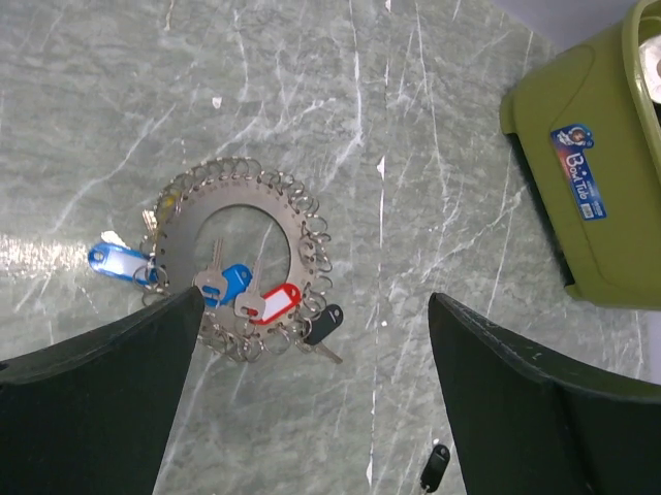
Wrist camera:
Estimate the camera's range to pixel (296, 388). I need it in cm. Format: JSON
=> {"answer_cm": 35.1}
Depth reading at pixel (153, 479)? I need it in cm. Format: JSON
=> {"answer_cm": 10.9}
Checking: how far is pixel (470, 79) from my camera right now? I need it in cm. Format: JSON
=> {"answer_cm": 51.9}
